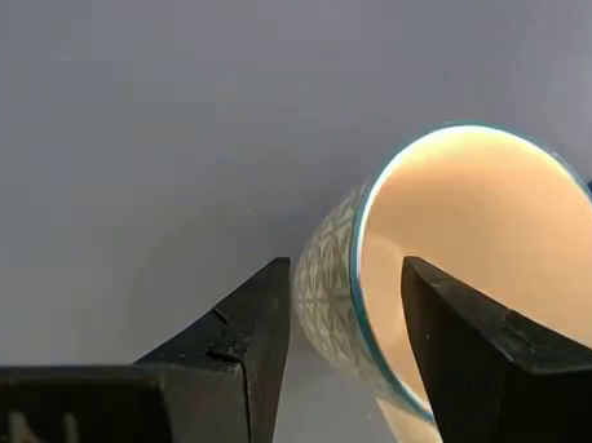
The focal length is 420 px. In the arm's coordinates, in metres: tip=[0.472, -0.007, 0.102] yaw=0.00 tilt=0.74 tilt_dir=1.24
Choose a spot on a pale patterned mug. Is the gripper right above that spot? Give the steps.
Pale patterned mug: pixel (476, 203)
Going straight down, the gripper lands at: (359, 281)
Gap right in the image ≈ 0.057 m
Gap up in the image ≈ 0.036 m
Image right, in the arm's axes = (cos(yaw), sin(yaw)) = (cos(0.00), sin(0.00)) = (1.000, 0.000)
Image up, in the arm's axes = (-sin(yaw), cos(yaw)) = (0.000, 1.000)
Move = gap right * image right + gap up * image up = 0.057 * (1.000, 0.000) + 0.036 * (0.000, 1.000) = (0.057, 0.036) m
New position = tip + move = (0.472, -0.007) + (0.057, 0.036) = (0.529, 0.029) m
Distance to move = sqrt(0.057^2 + 0.036^2) = 0.067 m
Lined up (within 0.02 m)? 0.067 >= 0.02, so no
